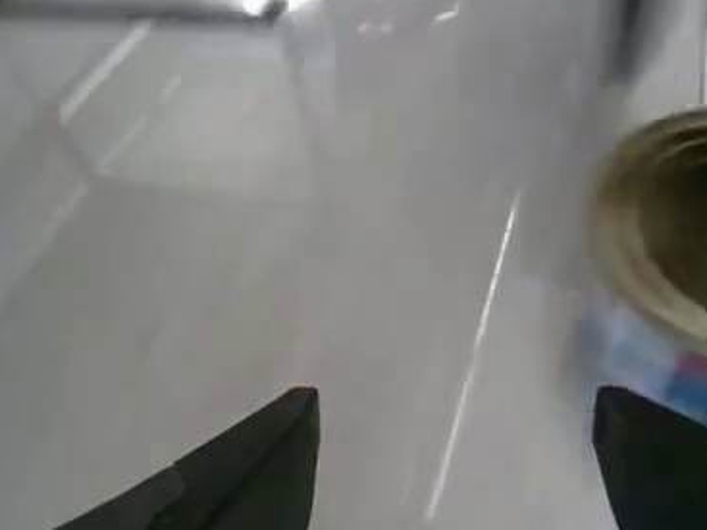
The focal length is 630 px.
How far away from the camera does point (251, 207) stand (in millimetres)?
244

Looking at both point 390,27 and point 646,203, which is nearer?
point 646,203

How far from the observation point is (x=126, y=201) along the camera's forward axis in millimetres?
258

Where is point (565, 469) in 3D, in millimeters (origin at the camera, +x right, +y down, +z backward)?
(56, 54, -157)

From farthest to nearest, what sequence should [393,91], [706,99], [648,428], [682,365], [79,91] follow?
1. [79,91]
2. [393,91]
3. [706,99]
4. [682,365]
5. [648,428]

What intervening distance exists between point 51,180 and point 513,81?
0.201 meters

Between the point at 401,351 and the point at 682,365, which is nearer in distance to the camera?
the point at 682,365

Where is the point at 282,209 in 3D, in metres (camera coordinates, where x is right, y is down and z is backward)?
(-0.026, -0.021, -0.240)

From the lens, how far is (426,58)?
28.8 centimetres

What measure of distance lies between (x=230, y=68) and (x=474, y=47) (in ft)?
0.380

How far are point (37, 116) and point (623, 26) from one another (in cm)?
26.1

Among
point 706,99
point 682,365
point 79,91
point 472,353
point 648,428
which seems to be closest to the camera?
point 648,428

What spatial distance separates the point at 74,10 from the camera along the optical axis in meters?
0.373

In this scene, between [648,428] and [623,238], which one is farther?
[623,238]

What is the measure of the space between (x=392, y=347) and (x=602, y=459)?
0.321ft

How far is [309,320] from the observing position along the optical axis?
203 mm

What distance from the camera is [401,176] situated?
24.1 cm

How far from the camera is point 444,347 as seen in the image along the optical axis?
0.616 ft

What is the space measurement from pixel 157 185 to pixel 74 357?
0.266 ft

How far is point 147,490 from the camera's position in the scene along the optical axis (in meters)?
0.069

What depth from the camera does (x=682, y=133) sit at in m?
0.156

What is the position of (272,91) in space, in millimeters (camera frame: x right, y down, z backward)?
(-36, -78, -291)

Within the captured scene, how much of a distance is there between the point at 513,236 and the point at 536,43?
117mm
